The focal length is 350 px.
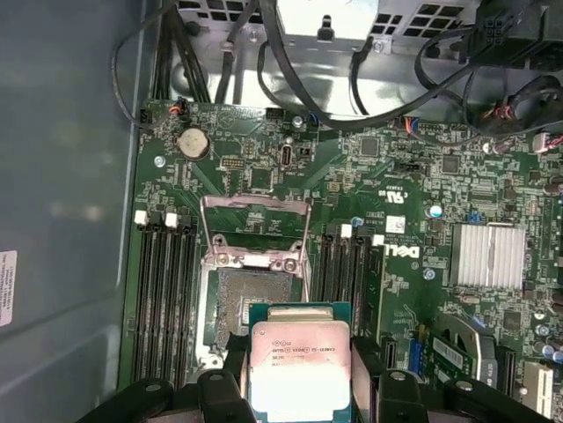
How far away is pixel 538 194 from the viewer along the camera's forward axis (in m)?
0.246

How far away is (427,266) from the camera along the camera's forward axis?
0.245 meters

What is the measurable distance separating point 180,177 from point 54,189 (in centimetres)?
9.1

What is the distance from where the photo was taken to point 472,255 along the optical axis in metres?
0.234

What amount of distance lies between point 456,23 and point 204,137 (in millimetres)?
188

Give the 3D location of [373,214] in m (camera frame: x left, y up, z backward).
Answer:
(-0.066, 0.001, -0.246)

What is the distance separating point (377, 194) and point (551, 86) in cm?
13.3

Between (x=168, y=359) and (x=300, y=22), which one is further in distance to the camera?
(x=168, y=359)

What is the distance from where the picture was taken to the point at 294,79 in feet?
0.628

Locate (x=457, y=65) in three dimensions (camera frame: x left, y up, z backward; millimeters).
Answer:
(-135, 115, -263)

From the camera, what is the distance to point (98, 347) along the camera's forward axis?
221mm

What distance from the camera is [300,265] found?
0.242 metres

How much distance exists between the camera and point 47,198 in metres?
0.161

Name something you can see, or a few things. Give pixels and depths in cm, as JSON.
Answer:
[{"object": "round coin battery", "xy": [192, 142], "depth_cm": 24.1}, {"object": "open socket", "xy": [239, 304], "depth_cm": 24.0}, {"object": "finned heatsink", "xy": [488, 256], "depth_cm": 23.4}, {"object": "green motherboard", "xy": [265, 176], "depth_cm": 24.7}]

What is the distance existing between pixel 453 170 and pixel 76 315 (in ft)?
0.845

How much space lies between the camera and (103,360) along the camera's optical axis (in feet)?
0.760

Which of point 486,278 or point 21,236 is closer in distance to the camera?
point 21,236

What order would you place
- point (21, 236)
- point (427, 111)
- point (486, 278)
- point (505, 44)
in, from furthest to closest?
point (427, 111)
point (486, 278)
point (505, 44)
point (21, 236)
